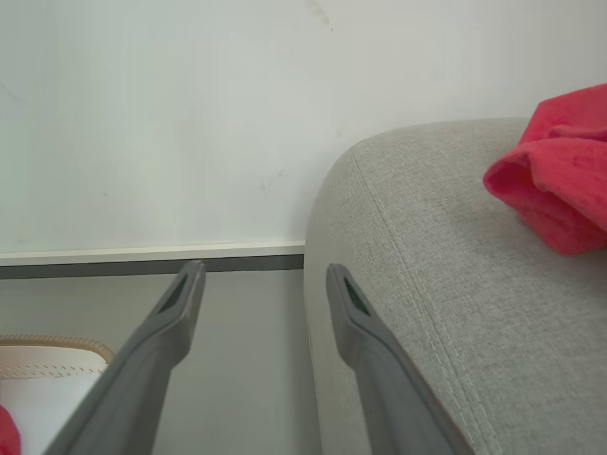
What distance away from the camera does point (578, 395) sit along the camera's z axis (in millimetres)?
117

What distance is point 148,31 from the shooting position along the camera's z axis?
1.216ft

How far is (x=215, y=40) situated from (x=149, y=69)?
96 mm

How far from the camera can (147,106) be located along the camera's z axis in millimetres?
420

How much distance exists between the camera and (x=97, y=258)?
0.553 metres

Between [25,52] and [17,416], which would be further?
[25,52]

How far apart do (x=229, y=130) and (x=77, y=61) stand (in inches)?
8.35

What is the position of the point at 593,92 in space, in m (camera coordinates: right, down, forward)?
(0.176, -0.082, 0.201)

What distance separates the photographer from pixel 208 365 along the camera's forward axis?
0.454 meters

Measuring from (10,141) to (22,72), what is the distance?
0.372 ft

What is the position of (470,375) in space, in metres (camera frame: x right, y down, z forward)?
(0.073, 0.065, 0.136)

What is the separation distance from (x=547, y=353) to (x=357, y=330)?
107 mm

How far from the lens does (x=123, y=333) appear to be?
48.2 cm

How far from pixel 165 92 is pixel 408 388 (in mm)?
463

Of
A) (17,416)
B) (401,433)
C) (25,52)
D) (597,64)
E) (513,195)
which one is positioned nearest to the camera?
(401,433)

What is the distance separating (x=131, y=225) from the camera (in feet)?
1.750

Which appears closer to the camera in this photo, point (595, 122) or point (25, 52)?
point (595, 122)

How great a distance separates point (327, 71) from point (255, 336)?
414 mm

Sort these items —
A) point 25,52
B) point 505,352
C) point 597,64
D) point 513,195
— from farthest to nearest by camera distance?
1. point 597,64
2. point 25,52
3. point 513,195
4. point 505,352

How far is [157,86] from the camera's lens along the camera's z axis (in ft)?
1.338

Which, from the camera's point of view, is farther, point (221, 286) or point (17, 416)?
point (221, 286)

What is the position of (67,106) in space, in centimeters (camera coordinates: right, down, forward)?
(-33.3, -17.3, 40.5)

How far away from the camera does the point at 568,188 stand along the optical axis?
13.9 cm
